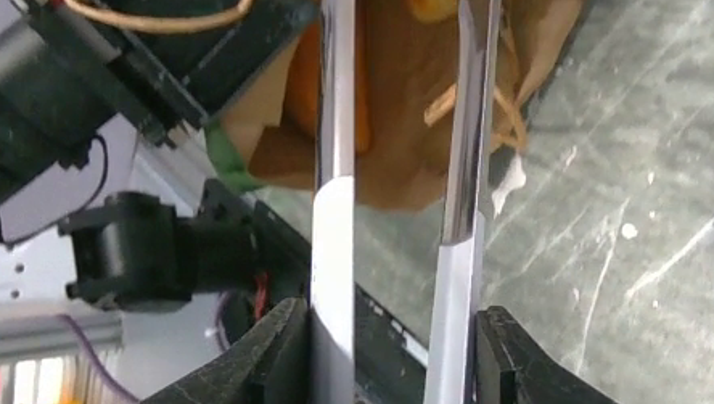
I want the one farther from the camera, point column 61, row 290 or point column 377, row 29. Point column 61, row 290.
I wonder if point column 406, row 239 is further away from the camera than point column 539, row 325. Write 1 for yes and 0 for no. 1
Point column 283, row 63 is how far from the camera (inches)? 14.3 in.
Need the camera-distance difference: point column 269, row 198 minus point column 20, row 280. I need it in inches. 4.2 in.
